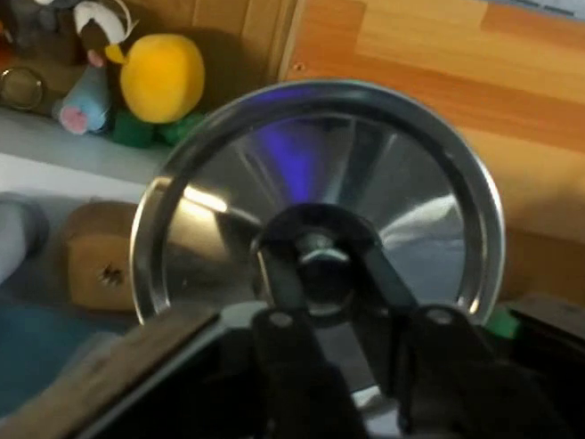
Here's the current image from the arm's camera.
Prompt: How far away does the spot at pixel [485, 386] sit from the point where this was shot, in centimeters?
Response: 10.5 centimeters

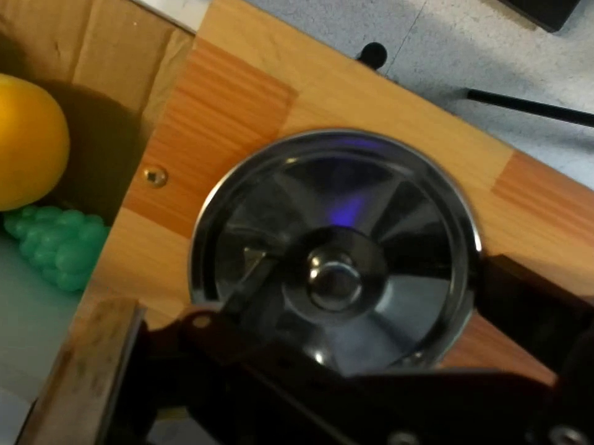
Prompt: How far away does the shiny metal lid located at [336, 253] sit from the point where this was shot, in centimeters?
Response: 15.0 centimeters

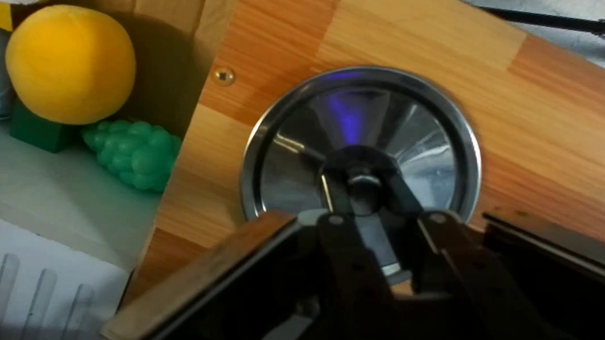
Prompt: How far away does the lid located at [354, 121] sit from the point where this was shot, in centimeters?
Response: 17.4 centimeters

